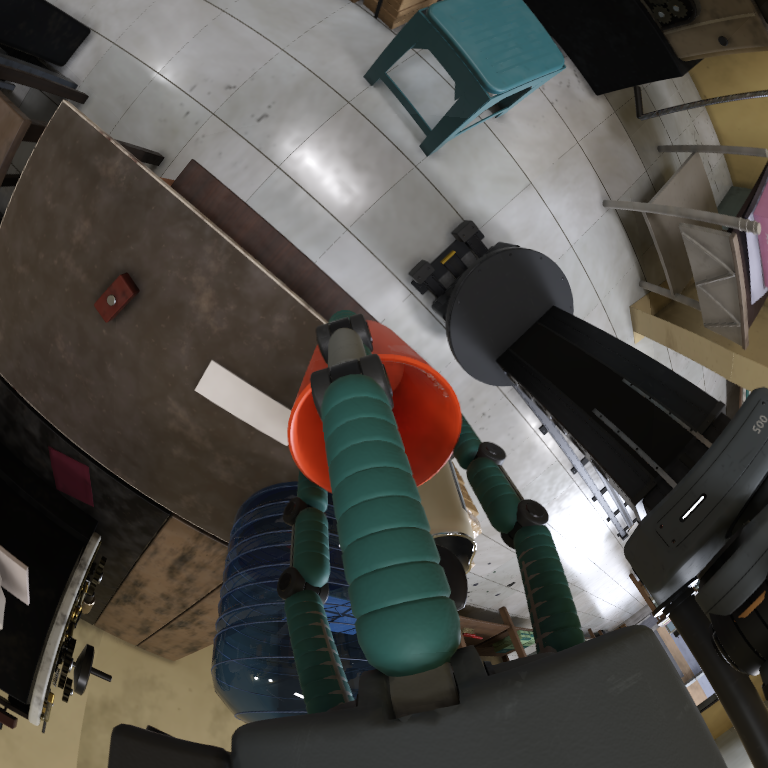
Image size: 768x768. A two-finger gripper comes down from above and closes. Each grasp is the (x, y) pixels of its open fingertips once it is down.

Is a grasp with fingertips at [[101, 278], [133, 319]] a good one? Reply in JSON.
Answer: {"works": true}

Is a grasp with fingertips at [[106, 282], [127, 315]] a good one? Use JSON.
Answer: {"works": true}

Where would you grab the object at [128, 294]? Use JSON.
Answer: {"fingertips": [[108, 281], [129, 312]]}

